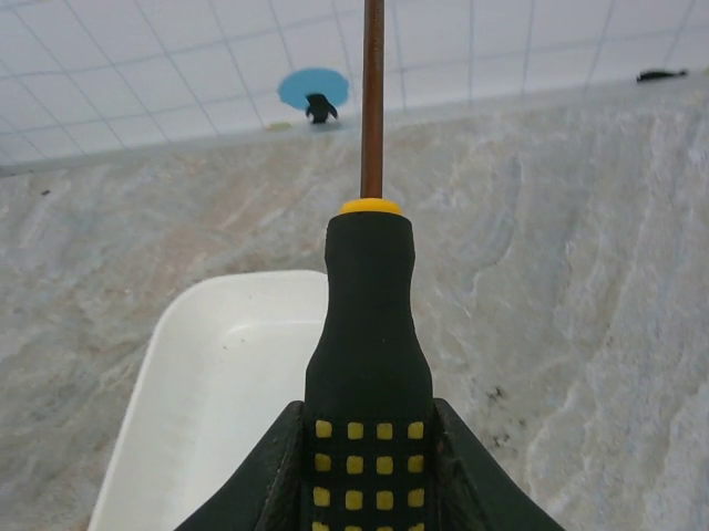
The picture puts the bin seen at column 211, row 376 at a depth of 37.3 cm.
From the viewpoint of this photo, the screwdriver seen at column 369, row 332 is 8.0 cm away.
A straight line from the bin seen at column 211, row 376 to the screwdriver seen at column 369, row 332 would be 33.1 cm long.
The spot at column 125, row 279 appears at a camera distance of 47.0 cm.
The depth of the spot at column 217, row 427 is 35.0 cm.
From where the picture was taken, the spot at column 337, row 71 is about 50.8 cm away.
